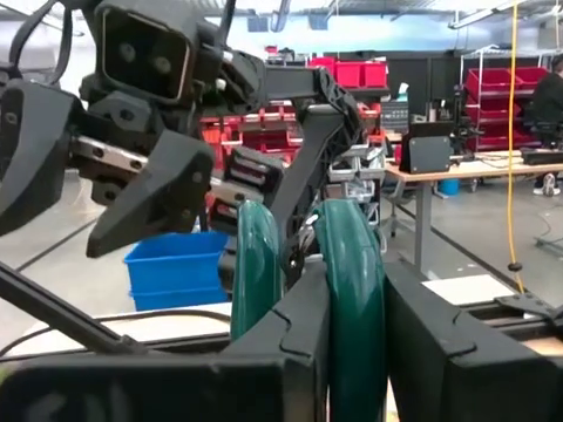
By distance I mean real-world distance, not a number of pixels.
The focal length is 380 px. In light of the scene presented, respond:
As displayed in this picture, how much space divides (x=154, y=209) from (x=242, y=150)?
6.4 centimetres

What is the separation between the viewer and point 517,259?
265.1 centimetres

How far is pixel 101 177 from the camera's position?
23.0 cm

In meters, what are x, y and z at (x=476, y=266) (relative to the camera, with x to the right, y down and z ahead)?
(1.391, 0.397, 2.576)

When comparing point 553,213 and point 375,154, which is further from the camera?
point 553,213

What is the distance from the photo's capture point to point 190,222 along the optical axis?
222 millimetres

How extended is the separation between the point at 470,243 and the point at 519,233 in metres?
0.523

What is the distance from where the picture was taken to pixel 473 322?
0.066 meters

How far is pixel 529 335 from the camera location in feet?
1.488

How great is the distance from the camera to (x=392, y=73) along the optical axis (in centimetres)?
469.3

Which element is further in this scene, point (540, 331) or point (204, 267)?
point (204, 267)

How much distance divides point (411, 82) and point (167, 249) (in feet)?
12.467

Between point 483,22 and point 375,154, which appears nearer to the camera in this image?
point 375,154

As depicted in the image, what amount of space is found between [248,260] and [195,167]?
0.107 metres

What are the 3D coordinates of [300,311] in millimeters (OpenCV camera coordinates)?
(4, 20, 74)

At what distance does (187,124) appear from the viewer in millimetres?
234

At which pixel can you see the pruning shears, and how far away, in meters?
(340, 292), 0.084 meters

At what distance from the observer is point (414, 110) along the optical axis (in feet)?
15.585
